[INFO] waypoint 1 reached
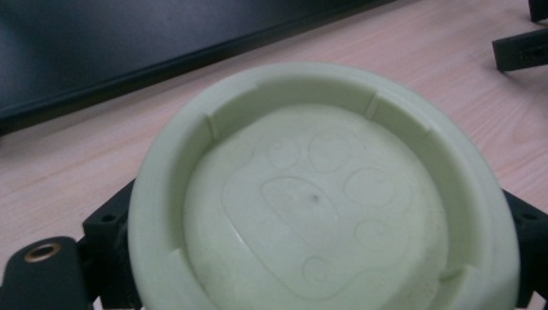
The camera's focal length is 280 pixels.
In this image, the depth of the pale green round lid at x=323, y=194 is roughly 7.6 centimetres.
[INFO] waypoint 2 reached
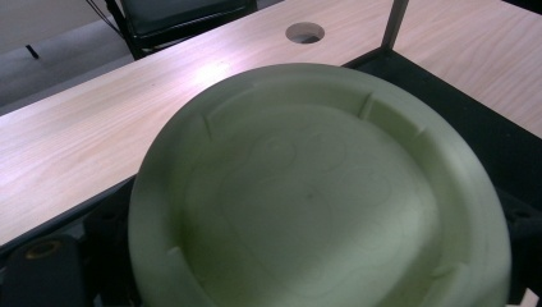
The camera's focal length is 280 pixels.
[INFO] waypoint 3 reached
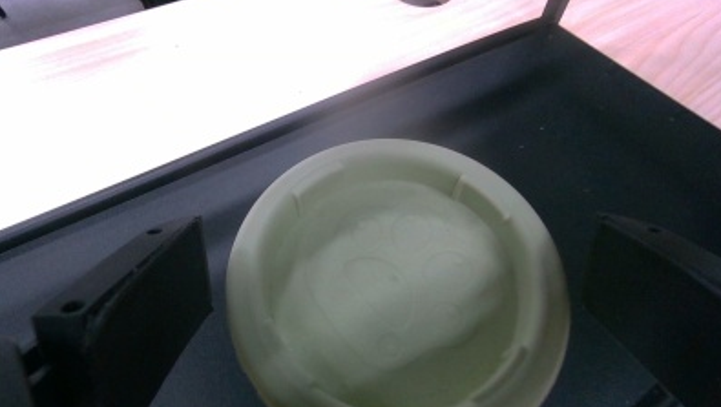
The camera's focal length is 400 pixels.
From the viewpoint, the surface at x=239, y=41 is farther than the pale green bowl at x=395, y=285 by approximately 17.9 centimetres.
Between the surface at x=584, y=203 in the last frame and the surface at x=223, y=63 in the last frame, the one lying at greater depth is the surface at x=223, y=63 in the last frame.
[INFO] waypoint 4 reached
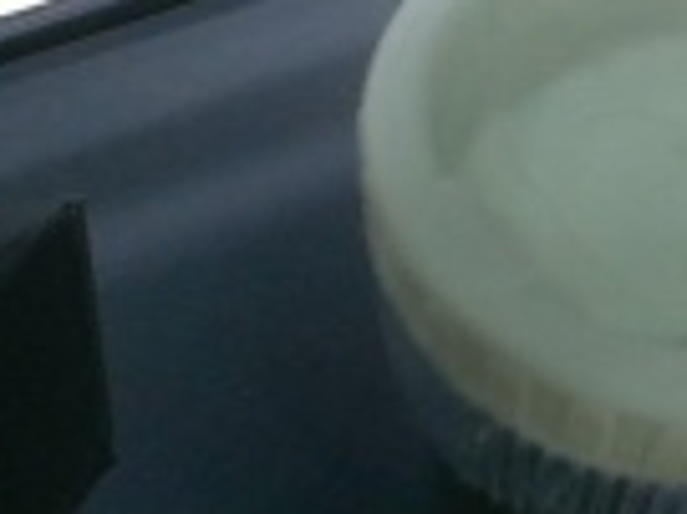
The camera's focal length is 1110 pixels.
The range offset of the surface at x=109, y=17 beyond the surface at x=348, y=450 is 5.1 centimetres.
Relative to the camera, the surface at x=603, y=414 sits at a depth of 11.4 centimetres.
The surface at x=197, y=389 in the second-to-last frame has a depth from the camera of 14.4 centimetres.
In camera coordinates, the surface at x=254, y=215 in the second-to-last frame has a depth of 10.0 centimetres.
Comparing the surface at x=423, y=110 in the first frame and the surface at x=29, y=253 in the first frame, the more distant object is the surface at x=423, y=110 in the first frame.
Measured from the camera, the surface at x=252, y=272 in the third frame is 9.2 centimetres away.
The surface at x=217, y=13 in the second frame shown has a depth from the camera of 82.8 centimetres.
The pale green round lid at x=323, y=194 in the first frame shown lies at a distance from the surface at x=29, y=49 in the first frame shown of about 22.3 centimetres.
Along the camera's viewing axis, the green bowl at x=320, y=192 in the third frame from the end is 7.6 centimetres out.
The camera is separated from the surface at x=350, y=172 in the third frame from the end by 8.0 centimetres.
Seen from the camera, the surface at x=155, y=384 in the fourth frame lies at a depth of 19.7 centimetres.
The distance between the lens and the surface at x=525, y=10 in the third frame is 31.0 centimetres.
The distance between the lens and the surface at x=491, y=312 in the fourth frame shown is 11.8 centimetres.
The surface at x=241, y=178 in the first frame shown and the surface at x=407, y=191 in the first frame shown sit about 4.6 centimetres from each other.
